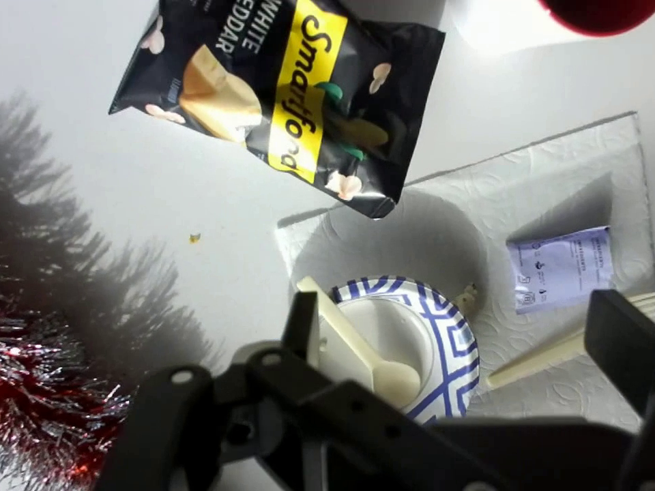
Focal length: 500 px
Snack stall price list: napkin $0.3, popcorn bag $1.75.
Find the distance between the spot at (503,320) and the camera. Depth: 378 mm.
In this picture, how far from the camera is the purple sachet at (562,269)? Depth: 357 mm.
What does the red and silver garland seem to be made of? It seems to be made of shiny metallic tinsel.
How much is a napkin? A napkin costs $0.3.
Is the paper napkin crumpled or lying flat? Lying flat.
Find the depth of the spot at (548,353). Its depth is about 386 mm.
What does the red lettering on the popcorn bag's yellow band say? The lettering is black, and says Smartfood.
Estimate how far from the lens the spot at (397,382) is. The spot at (397,382) sits about 370 mm away.
